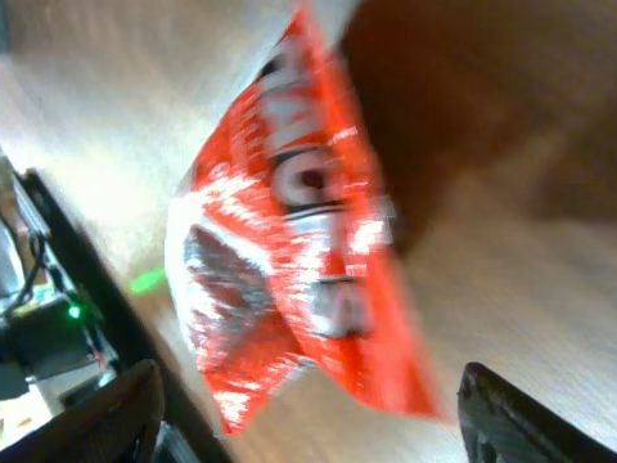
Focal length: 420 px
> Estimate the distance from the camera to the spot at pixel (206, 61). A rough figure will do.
181 millimetres
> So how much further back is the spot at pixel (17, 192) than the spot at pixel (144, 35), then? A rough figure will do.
288 millimetres
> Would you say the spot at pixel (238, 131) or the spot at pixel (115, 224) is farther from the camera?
The spot at pixel (115, 224)
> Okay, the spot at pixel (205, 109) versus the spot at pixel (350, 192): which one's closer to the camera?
The spot at pixel (350, 192)
